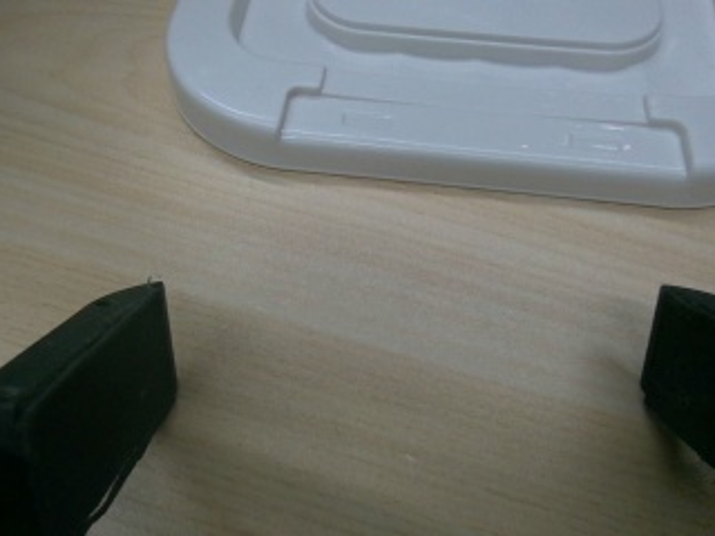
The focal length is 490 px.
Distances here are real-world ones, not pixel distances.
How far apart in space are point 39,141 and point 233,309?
0.245 feet

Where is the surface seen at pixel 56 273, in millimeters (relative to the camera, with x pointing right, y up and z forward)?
(-68, -1, 110)

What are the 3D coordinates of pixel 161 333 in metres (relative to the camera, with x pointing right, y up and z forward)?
(-0.031, -0.010, 0.076)

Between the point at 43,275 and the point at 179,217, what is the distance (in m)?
0.032

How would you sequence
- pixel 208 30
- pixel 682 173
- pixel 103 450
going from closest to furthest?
1. pixel 103 450
2. pixel 682 173
3. pixel 208 30

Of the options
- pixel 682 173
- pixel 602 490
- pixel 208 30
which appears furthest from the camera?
pixel 208 30

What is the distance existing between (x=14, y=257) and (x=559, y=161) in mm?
127

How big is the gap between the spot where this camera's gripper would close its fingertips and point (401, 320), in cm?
1.0

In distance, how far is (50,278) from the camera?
0.359ft

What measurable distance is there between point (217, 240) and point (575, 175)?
8.4 cm

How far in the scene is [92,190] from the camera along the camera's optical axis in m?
0.120

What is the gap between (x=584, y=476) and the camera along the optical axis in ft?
0.291

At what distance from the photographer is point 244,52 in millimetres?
124

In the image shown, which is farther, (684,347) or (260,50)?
(260,50)

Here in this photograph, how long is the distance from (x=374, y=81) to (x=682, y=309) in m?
0.086

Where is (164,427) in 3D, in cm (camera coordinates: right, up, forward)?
(-3.7, -3.1, 9.3)

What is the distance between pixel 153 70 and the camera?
5.49 inches

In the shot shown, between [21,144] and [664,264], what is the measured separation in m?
0.162

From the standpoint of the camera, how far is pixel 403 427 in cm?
9.3

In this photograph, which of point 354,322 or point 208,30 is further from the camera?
point 208,30

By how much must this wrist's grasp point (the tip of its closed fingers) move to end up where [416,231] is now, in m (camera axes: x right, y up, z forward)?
(0.004, 0.015, 0.001)

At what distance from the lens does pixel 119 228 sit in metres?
0.115

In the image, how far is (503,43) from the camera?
0.127 m

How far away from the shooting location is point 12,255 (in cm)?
11.3

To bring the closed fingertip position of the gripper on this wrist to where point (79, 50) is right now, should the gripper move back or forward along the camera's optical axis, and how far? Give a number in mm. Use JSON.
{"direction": "forward", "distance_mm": 32}

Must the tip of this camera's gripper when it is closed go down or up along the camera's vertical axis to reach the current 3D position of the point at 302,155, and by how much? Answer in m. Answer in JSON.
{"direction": "up", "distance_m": 0.034}

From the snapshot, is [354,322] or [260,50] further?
[260,50]
